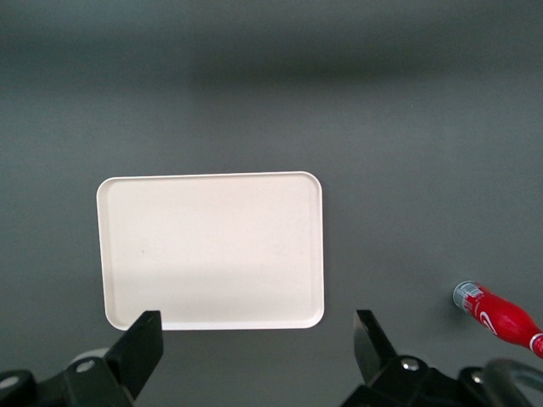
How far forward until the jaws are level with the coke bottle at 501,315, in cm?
Looks like 27.7 cm.
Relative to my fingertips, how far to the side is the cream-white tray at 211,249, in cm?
10.2 cm left.
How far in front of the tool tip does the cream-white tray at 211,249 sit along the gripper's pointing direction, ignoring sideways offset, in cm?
39.9 cm from the fingertips.
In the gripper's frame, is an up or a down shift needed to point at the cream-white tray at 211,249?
It's down in the gripper's frame.
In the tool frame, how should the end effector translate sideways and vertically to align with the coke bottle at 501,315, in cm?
The gripper should go 31.9 cm right and 13.6 cm down.
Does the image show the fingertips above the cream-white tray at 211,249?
No.
